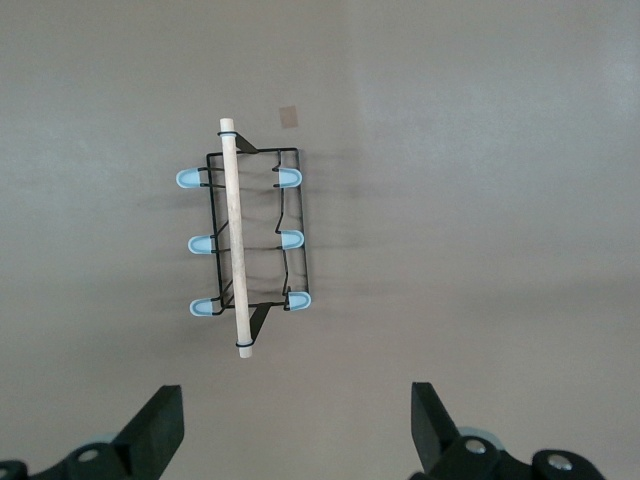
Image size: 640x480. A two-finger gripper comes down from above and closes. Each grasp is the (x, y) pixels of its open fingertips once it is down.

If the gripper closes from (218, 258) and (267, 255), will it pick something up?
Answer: Yes

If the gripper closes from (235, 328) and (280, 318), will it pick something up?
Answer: No

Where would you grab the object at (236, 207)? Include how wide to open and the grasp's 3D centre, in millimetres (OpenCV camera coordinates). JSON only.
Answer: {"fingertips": [[227, 240], [256, 238]], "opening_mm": 33, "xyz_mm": [-89, -5, 425]}

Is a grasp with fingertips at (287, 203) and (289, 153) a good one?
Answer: Yes

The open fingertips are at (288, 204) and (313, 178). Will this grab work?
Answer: No

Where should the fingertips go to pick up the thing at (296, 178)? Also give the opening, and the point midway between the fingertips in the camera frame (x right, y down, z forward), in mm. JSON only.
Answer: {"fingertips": [[288, 160], [288, 196]], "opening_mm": 41, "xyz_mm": [-39, -75, 441]}

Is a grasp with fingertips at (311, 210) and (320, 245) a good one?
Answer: No

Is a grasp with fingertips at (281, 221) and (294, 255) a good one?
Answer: Yes

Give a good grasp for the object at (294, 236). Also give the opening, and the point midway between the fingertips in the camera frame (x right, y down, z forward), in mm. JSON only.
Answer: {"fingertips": [[288, 219], [298, 252]], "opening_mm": 40, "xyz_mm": [-34, -9, 449]}

